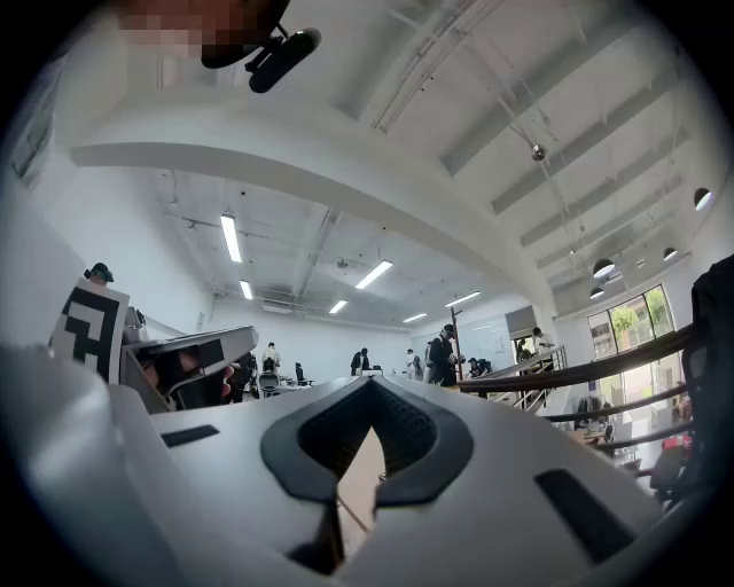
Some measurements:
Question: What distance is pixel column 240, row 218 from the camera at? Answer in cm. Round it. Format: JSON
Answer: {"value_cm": 266}

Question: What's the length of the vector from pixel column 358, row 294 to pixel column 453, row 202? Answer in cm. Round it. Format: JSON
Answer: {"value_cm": 484}

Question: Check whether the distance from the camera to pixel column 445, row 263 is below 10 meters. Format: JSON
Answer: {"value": true}

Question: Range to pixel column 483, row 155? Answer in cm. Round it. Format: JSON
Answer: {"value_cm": 193}

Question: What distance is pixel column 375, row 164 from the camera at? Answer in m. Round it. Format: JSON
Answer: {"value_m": 1.26}

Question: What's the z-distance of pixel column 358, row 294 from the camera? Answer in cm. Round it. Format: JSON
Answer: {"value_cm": 630}

